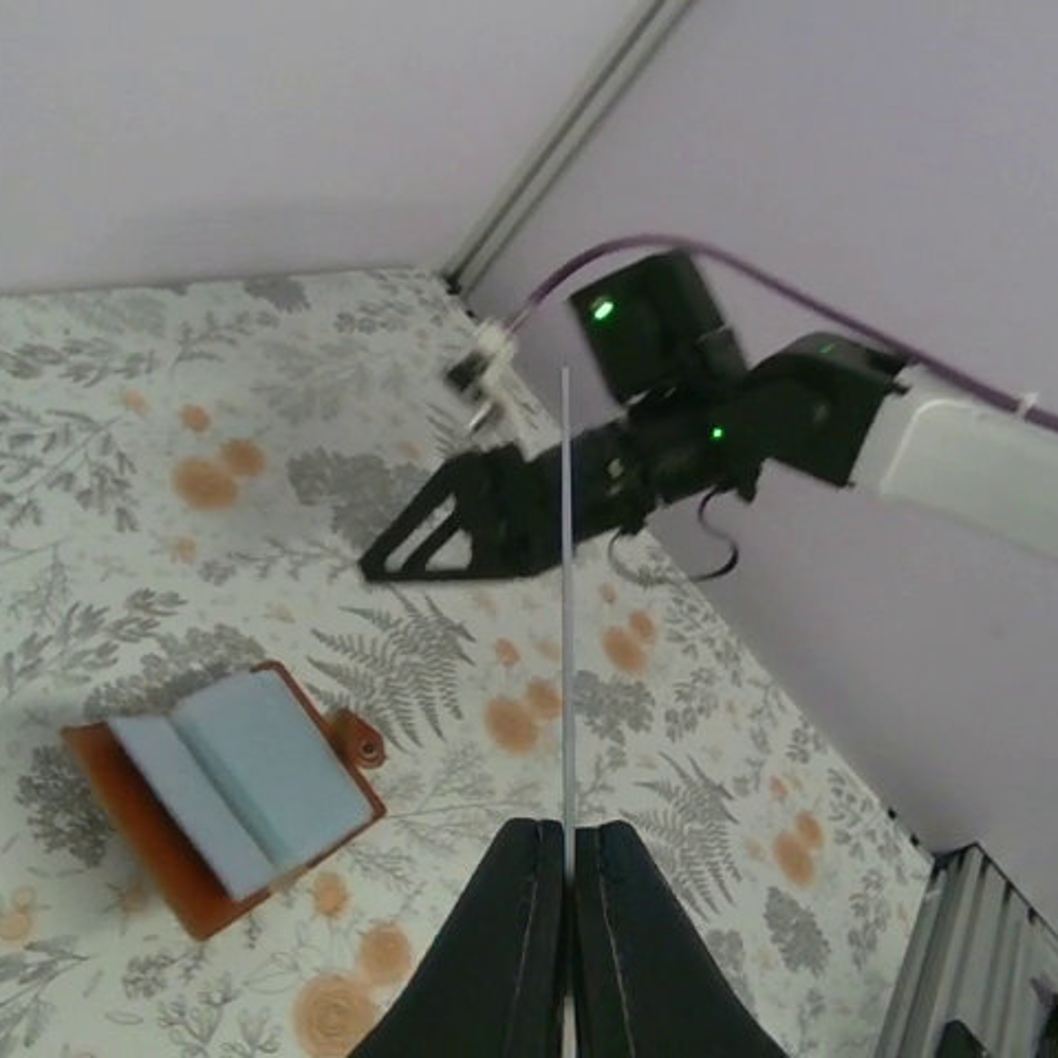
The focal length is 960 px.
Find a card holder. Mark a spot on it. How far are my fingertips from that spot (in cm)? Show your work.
Where the fingertips would meet: pixel (571, 871), depth ≈ 9.5 cm
Card holder: pixel (292, 754), depth ≈ 48.4 cm
Forward = object depth - fingertip depth = 48.4 - 9.5 = 38.9 cm
Right of the fingertips ≈ -13.4 cm
Down from the fingertips ≈ 8.2 cm
Straight-line distance = √(forward² + right² + down²) = √(38.9² + (-13.4)² + 8.2²) = 42.0 cm
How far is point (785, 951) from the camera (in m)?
0.634
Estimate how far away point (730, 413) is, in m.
0.459
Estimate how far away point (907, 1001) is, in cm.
67.9
